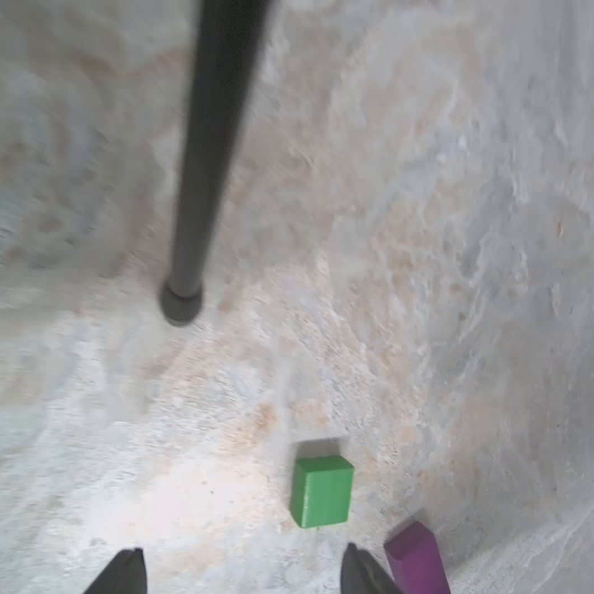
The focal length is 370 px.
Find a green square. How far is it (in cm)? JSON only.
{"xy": [321, 475], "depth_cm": 18.8}
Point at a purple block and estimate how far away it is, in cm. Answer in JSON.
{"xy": [414, 556], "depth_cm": 23.0}
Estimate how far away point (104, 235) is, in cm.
14.9
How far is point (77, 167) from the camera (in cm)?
14.2
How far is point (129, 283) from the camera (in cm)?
15.6
